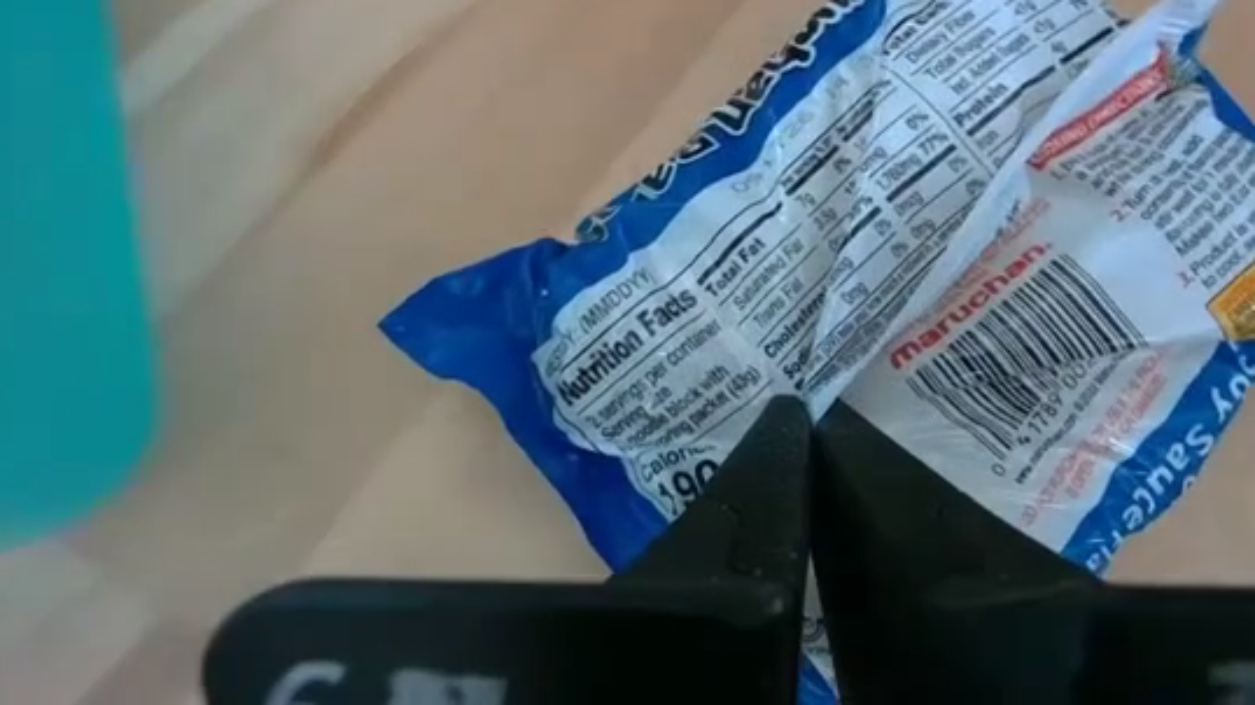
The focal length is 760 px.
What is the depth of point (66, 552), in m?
0.118
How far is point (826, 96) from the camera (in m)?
0.124
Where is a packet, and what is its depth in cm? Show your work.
Location: (980, 229)
Edges: (749, 80), (1114, 550)
Apparent size = √((1114 − 749)² + (550 − 80)²) = 595 px
Physical size ≈ 9.3 cm
Distance = focal length × physical size / apparent size = 760 × 9.3 / 595 = 11.9 cm
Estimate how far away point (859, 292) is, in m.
0.116
